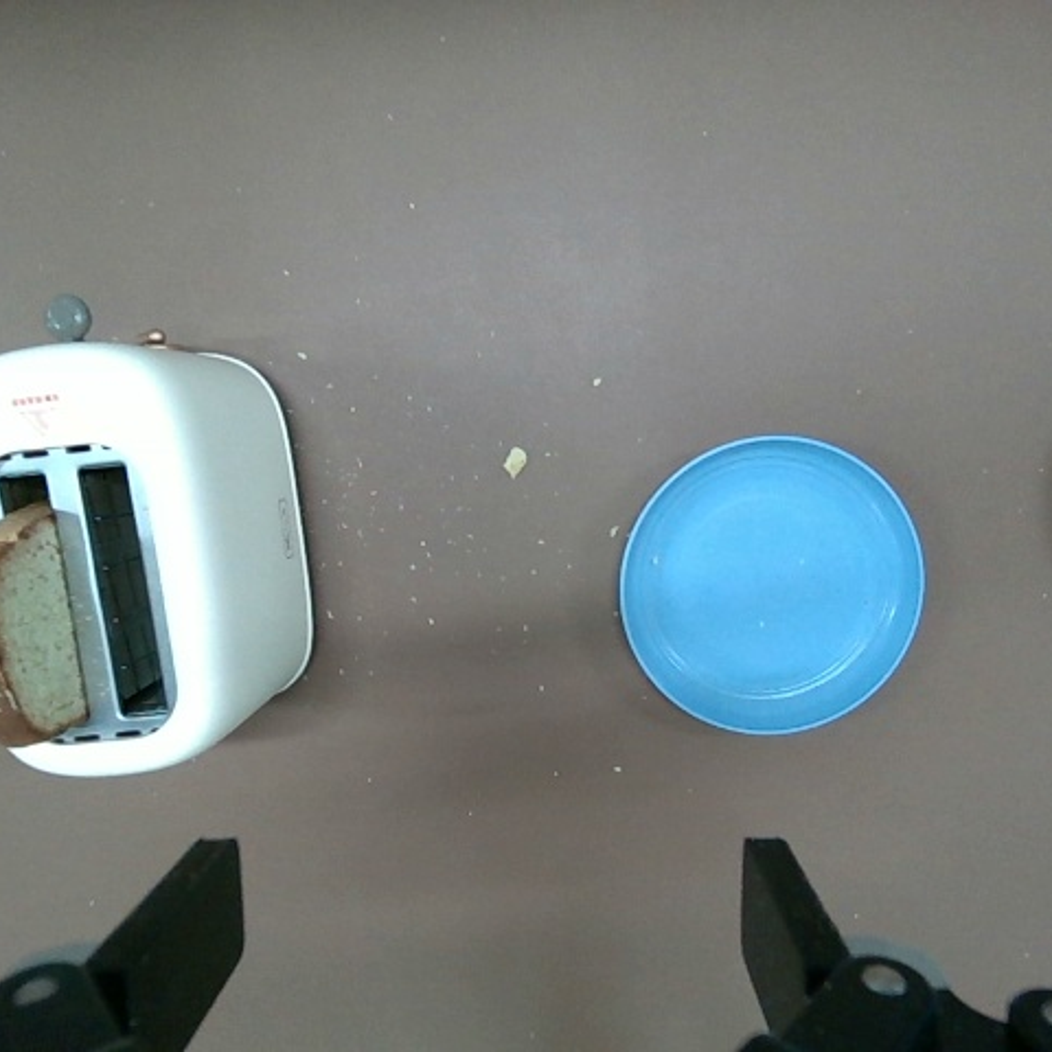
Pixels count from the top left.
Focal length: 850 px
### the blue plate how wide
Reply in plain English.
Approximately 20 centimetres.

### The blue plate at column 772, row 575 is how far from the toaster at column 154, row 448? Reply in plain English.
That's roughly 38 centimetres.

